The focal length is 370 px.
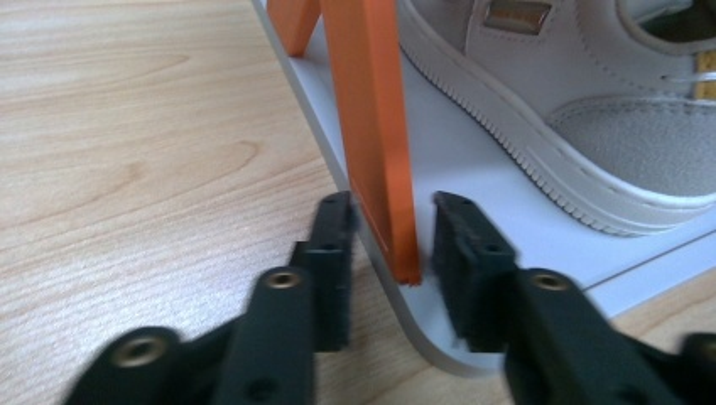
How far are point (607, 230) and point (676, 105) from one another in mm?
39

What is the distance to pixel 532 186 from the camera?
12.5 cm

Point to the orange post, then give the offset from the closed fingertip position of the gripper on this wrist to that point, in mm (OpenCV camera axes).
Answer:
[372,125], offset (-7, -24, -34)

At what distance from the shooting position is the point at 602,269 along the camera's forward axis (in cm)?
10.6

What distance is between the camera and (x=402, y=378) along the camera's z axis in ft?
0.332

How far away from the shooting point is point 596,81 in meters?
0.112

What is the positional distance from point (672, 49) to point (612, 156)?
3.0 cm

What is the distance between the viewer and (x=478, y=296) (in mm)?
70

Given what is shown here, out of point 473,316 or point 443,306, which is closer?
point 473,316

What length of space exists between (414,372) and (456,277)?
0.135 ft

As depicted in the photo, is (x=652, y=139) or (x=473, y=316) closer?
(x=473, y=316)

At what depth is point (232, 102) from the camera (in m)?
0.155

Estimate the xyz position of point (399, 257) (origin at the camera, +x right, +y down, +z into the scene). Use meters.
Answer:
(0.010, 0.013, 0.087)

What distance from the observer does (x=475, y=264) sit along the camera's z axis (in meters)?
0.069

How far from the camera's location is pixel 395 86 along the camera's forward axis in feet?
0.242

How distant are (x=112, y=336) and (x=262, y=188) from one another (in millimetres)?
63

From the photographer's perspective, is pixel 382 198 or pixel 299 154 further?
pixel 299 154

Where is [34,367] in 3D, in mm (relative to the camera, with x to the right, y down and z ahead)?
(-83, 42, 94)
